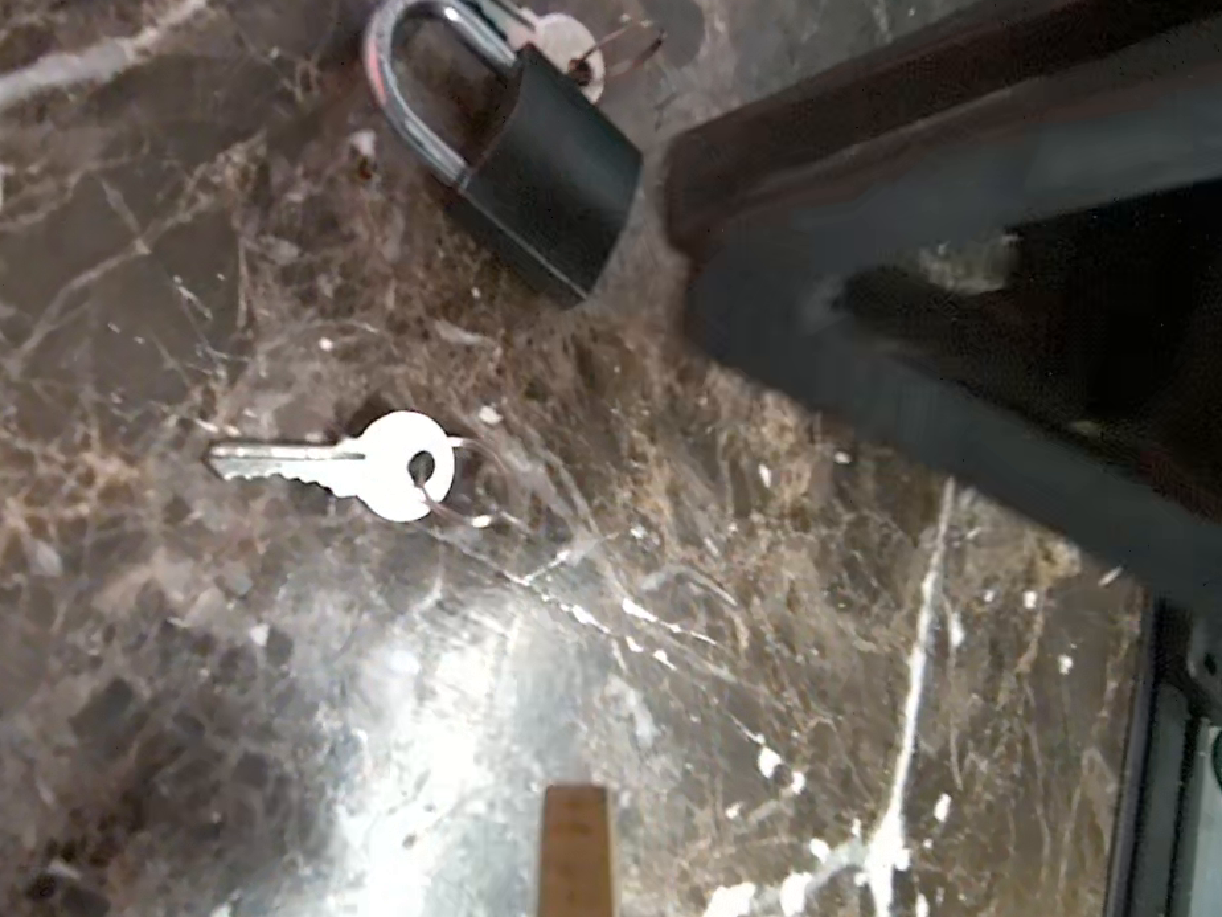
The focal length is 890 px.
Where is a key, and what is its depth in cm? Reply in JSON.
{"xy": [357, 467], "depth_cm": 13.4}
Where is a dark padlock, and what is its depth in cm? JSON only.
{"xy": [542, 197], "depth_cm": 14.7}
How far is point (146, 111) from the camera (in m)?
0.122
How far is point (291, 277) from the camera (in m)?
0.133
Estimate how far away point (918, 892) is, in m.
0.215
